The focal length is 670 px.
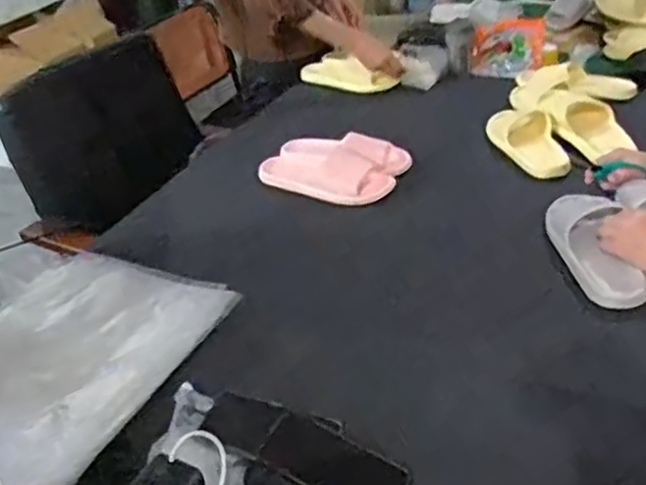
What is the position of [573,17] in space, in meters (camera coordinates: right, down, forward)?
(0.825, -0.741, 2.206)

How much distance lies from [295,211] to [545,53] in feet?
2.989

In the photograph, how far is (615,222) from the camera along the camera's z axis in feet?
3.348

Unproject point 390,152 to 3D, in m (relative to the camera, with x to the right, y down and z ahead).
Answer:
(0.133, -0.178, 1.326)

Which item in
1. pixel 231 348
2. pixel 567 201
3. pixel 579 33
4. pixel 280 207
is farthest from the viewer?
pixel 579 33

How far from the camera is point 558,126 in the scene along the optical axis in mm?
1340

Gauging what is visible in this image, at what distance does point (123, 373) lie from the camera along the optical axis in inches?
34.18

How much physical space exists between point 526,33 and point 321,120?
58.2 cm

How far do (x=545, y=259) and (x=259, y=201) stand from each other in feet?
1.788

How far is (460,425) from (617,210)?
44.5 cm

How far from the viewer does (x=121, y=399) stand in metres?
0.838

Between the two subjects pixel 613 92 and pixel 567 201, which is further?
pixel 613 92

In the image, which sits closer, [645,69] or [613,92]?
[613,92]

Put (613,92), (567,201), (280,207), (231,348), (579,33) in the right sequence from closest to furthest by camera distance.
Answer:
(231,348) < (567,201) < (280,207) < (613,92) < (579,33)

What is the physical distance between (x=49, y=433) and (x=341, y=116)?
3.932ft

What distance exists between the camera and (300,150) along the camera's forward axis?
1379 millimetres

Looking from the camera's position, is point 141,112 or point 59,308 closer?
point 59,308

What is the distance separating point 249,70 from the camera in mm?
1853

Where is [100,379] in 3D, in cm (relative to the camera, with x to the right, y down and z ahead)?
(-28.7, 17.6, 86.4)

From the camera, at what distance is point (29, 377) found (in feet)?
2.873

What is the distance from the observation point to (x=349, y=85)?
175.9cm

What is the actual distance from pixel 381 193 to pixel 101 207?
728 millimetres

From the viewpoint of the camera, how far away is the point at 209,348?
902 millimetres
